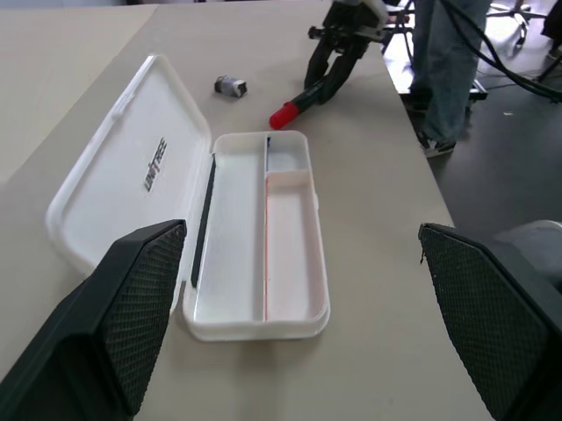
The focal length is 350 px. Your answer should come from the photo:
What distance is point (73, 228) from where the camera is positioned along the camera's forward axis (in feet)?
0.51

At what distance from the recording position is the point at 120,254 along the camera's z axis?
7.2cm

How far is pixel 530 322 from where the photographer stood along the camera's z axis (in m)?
0.06

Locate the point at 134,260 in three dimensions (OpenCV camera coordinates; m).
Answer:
(-0.029, 0.010, 0.070)

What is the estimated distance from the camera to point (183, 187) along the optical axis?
26.0 cm

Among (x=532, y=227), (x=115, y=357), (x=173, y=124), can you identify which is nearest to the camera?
(x=115, y=357)

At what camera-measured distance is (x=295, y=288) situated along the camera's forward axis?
235 millimetres

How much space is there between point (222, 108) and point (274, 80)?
8.6cm

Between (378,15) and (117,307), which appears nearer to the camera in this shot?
(117,307)

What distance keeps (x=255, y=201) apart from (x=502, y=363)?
0.793 ft

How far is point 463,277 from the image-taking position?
7.9 centimetres

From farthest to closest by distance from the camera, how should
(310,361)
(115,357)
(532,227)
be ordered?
(532,227) → (310,361) → (115,357)

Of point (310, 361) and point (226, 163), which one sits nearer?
point (310, 361)

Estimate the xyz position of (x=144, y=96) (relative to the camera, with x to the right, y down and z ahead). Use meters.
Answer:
(-0.094, -0.081, 0.241)

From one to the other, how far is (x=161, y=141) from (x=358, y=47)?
0.23 metres

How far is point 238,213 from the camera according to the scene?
286 mm

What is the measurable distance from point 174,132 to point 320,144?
5.71 inches

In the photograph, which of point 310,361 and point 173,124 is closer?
point 310,361

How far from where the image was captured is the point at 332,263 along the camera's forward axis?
24.6cm

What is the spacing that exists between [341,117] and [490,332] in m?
0.34

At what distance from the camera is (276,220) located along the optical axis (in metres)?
0.28

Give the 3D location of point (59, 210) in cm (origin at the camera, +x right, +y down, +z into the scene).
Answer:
(-9.4, 0.0, 14.7)

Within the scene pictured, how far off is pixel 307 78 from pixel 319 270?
25.5 cm
